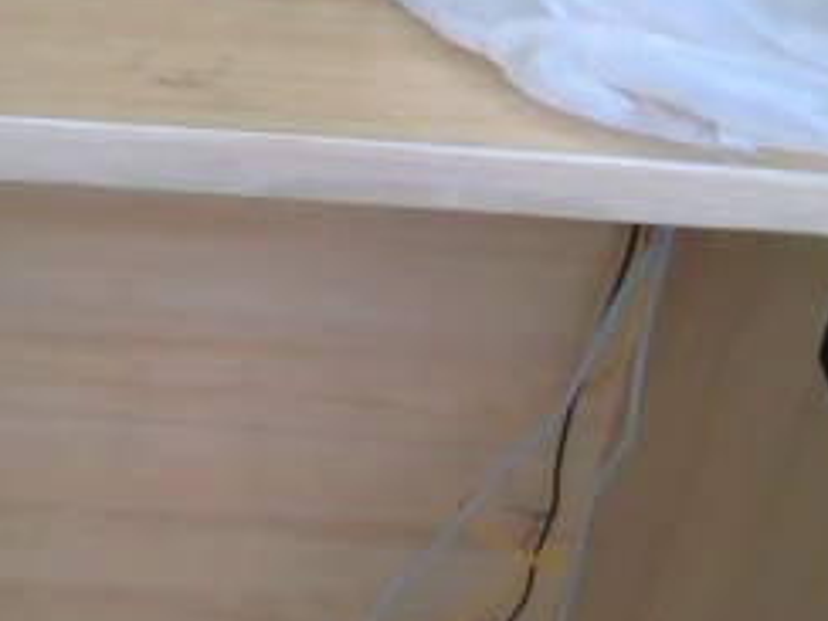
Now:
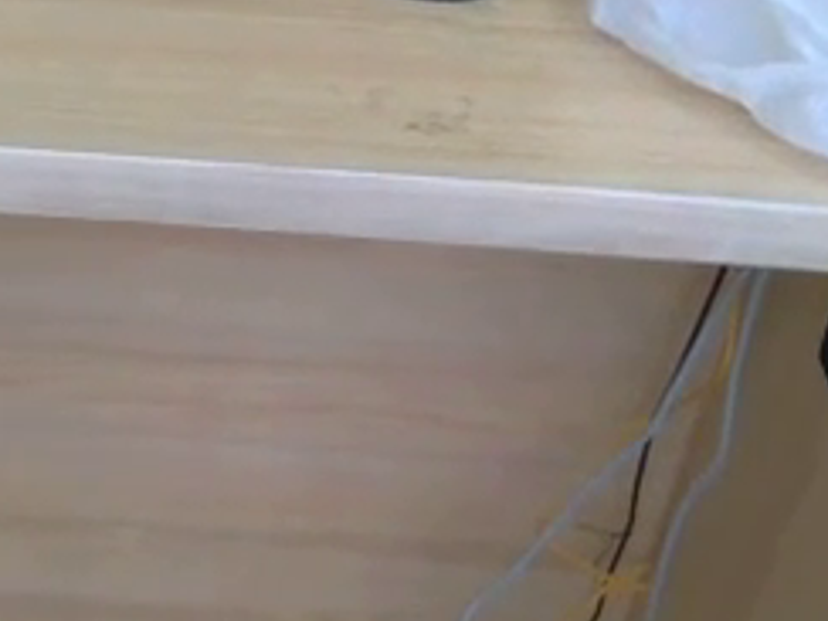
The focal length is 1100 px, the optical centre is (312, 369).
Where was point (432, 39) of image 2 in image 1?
[226, 5]
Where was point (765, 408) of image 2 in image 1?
[664, 386]
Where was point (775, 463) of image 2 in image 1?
[672, 439]
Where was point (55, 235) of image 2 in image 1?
out of view
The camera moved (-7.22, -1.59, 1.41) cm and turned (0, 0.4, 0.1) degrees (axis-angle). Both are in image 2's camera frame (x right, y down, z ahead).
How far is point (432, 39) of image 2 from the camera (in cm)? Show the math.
Same point in image 1: (226, 5)
Lens distortion: small
Without the rotation = (226, 5) rotated by (0, -0.4, -0.1) degrees = (218, 5)
Disparity in x = 218 - 432 = -214 px
Pixels from centre = 218 - 312 = -94 px
Depth = (focal length * move right - pixels from centre * move ahead) / disparity = (1100 * (-7.22) - (-94) * 1.41) / (-214) = (-7942 - (-132.54)) / (-214) = -7809.46 / (-214) = 36.5 cm
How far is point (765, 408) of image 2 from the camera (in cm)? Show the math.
Same point in image 1: (664, 386)
Lens distortion: small
Without the rotation = (664, 386) rotated by (0, -0.4, -0.1) degrees = (656, 385)
Disparity in x = 656 - 765 = -109 px
Pixels from centre = 656 - 312 = 344 px
Depth = (focal length * move right - pixels from centre * move ahead) / disparity = (1100 * (-7.22) - 344 * 1.41) / (-109) = (-7942 - 485.04) / (-109) = -8427.04 / (-109) = 77.3 cm
